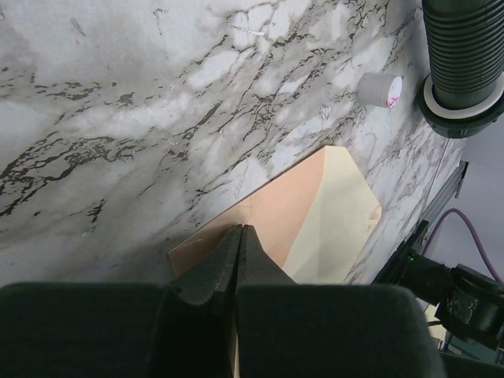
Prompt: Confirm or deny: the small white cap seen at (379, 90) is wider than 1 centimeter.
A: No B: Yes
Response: B

